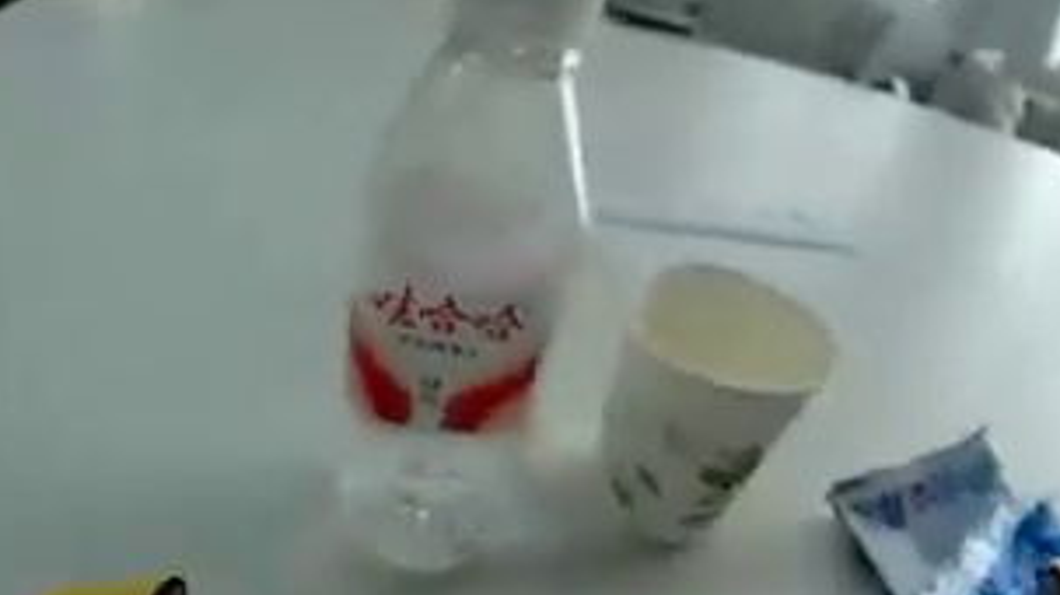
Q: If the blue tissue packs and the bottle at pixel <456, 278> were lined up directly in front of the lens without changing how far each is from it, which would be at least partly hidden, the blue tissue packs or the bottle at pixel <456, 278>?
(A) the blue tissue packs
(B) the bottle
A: (A) the blue tissue packs
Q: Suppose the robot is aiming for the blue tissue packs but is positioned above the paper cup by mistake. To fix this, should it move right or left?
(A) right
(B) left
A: (A) right
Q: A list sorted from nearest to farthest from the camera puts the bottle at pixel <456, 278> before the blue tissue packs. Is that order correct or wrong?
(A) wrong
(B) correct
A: (B) correct
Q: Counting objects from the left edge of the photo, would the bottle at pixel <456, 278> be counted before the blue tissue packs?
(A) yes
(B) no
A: (A) yes
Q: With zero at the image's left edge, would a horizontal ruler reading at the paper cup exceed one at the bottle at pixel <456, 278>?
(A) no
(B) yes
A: (B) yes
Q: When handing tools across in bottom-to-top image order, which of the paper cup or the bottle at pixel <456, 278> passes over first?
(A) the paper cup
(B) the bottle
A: (A) the paper cup
